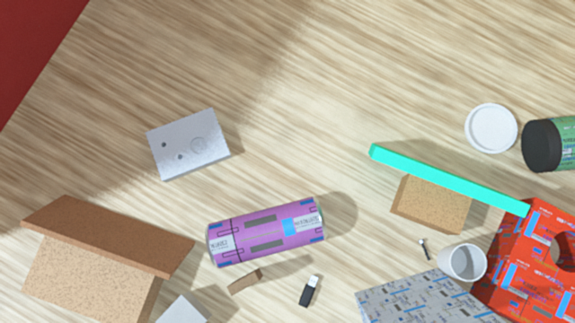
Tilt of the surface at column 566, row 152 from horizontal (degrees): 26
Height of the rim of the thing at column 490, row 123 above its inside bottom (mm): 8
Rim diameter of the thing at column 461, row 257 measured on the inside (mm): 38
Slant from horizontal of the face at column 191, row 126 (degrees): 0
